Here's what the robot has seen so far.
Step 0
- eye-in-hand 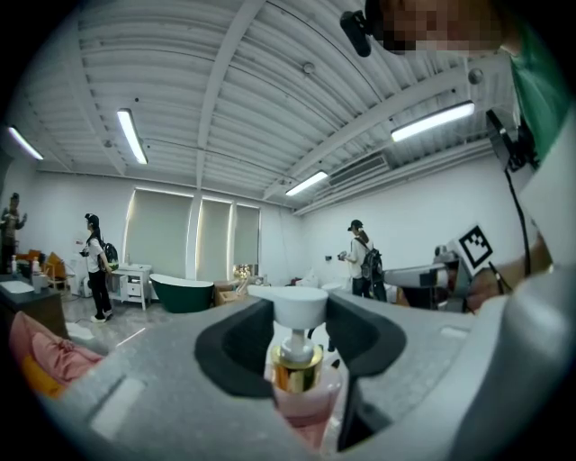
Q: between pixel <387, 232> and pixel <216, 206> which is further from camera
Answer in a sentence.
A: Of pixel <387, 232> and pixel <216, 206>, the one farther from the camera is pixel <216, 206>.
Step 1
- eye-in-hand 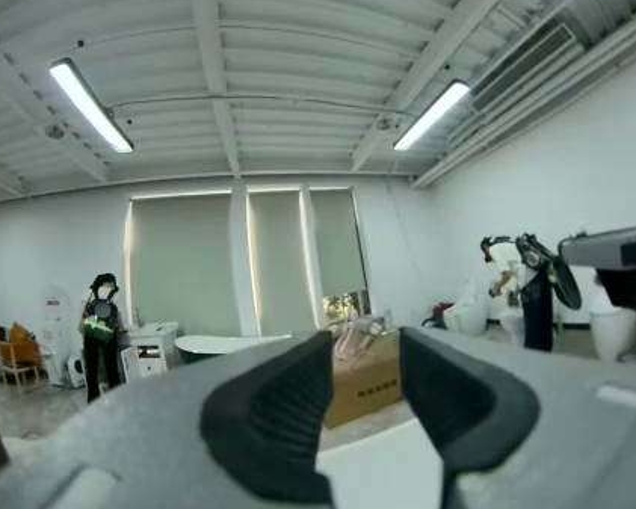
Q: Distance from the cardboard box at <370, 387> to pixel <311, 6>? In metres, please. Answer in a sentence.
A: The distance from pixel <311, 6> to the cardboard box at <370, 387> is 3.17 metres.
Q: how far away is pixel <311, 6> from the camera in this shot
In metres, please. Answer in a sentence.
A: Seen from the camera, pixel <311, 6> lies at a depth of 1.20 metres.
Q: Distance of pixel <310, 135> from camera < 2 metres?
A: No.
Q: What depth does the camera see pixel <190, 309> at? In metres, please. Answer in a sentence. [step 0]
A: From where the picture was taken, pixel <190, 309> is about 1.99 metres away.
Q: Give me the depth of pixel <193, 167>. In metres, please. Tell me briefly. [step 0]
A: The range from the camera to pixel <193, 167> is 2.69 metres.
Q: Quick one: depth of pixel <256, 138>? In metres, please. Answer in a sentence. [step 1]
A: The distance between the camera and pixel <256, 138> comes out to 2.83 metres.
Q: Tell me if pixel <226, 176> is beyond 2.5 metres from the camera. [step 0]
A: Yes.
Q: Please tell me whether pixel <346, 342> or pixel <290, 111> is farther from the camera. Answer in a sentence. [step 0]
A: Of pixel <346, 342> and pixel <290, 111>, the more distant from the viewpoint is pixel <290, 111>.
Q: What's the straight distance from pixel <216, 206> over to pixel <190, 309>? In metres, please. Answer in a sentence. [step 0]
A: A straight line from pixel <216, 206> to pixel <190, 309> would be 2.69 metres long.
